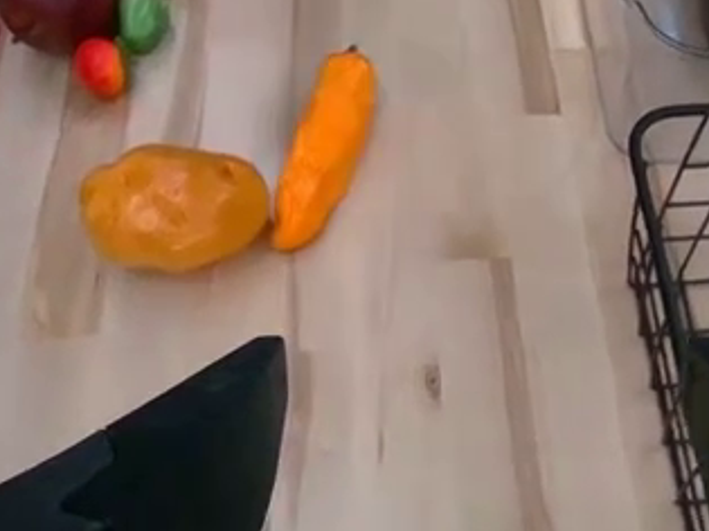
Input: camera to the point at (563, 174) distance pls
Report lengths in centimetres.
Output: approx. 42 cm
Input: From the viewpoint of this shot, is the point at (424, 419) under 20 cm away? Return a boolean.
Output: false
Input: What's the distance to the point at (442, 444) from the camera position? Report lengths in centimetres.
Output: approx. 36 cm
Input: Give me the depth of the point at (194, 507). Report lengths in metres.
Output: approx. 0.08 m
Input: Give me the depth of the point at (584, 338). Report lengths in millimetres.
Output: approx. 374 mm
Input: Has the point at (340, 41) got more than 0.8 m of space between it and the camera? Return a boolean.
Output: false
